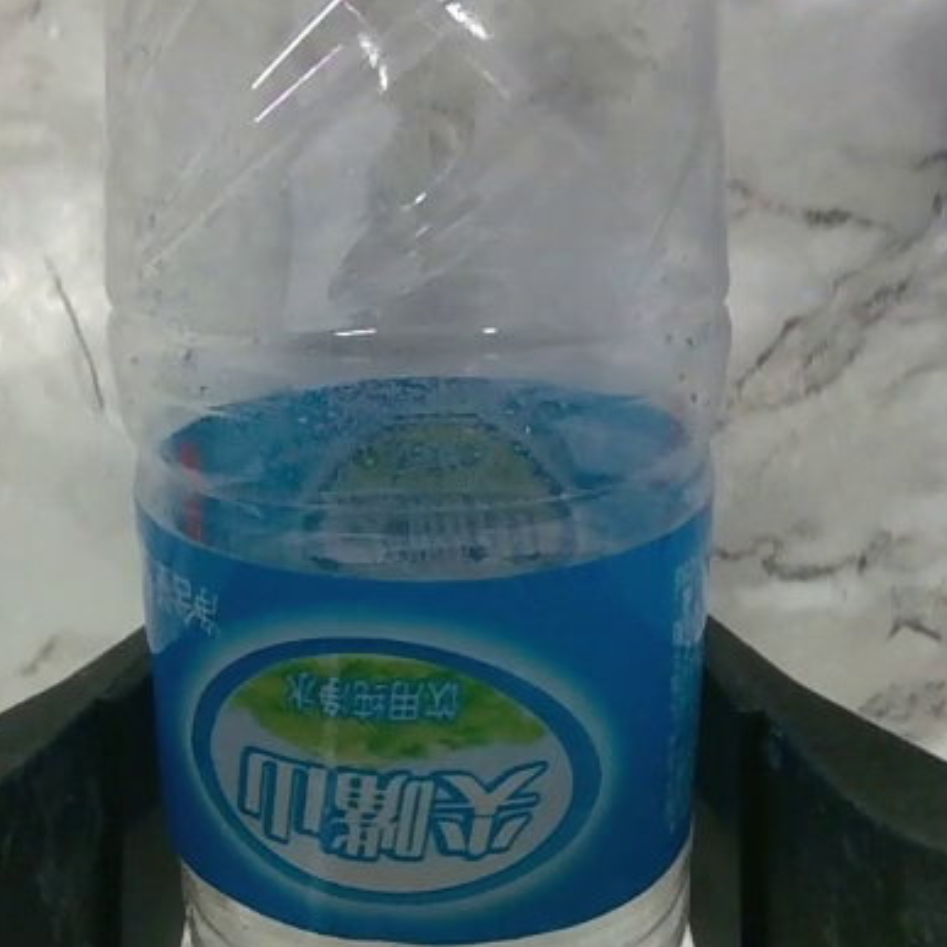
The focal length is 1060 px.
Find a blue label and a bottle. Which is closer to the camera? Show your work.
Blue label: at (427, 732), depth ~ 9.4 cm
Bottle: at (419, 214), depth ~ 13.1 cm
Compare the depths: 9.4 < 13.1
Answer: blue label
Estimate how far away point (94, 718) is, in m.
0.10
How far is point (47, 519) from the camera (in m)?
0.15
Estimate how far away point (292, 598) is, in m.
0.09
